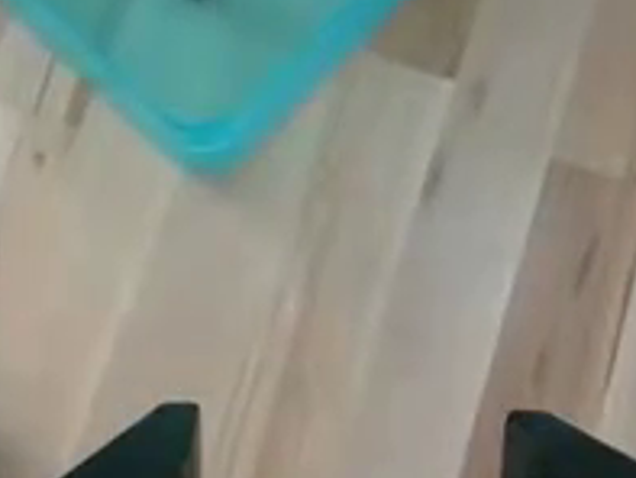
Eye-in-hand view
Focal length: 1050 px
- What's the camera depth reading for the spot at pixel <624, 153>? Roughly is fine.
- 42cm
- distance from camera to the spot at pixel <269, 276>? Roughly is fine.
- 39cm
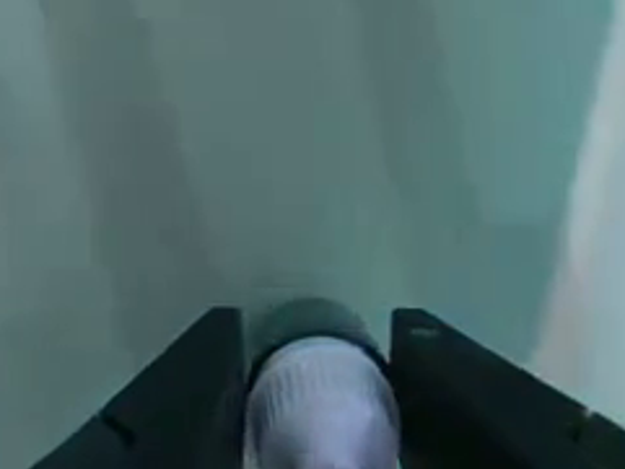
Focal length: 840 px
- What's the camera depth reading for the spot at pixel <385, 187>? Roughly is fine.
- 13cm
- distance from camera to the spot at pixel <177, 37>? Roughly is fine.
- 12cm
